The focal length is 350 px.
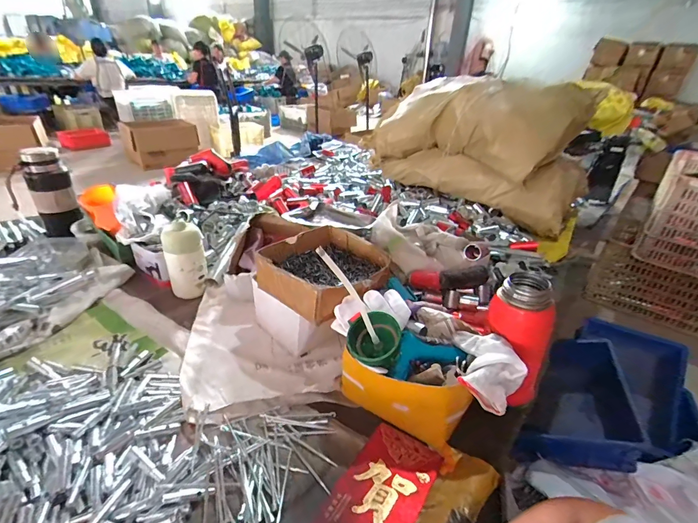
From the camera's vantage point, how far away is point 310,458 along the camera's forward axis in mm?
420

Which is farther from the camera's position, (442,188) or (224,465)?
(442,188)

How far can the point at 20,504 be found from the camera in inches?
13.65

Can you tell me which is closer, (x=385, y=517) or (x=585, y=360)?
(x=385, y=517)

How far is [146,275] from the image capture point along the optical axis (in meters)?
0.728

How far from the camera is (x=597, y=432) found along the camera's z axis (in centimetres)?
90.2

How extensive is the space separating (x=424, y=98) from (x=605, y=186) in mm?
768

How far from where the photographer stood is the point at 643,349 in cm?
100.9

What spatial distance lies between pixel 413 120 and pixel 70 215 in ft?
3.231

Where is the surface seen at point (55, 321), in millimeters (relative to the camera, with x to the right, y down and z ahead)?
(-485, 98, 580)

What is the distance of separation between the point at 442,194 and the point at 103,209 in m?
0.934

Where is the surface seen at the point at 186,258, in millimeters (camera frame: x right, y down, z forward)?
(-298, -5, 645)

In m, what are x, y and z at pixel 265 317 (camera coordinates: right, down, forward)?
(-0.143, 0.097, 0.607)

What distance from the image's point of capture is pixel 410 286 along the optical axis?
67.7 cm

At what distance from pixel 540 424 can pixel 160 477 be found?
36.13 inches

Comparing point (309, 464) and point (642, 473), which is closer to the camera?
point (309, 464)

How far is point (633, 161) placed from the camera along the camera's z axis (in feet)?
5.884

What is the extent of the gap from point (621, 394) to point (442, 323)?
0.807 m

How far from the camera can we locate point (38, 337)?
55.6 centimetres

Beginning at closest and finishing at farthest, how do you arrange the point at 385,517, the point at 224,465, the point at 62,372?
the point at 385,517 < the point at 224,465 < the point at 62,372

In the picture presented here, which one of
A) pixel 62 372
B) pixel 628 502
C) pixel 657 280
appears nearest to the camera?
pixel 62 372

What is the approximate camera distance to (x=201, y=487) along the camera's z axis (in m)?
0.378

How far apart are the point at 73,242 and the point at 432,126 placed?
3.308ft
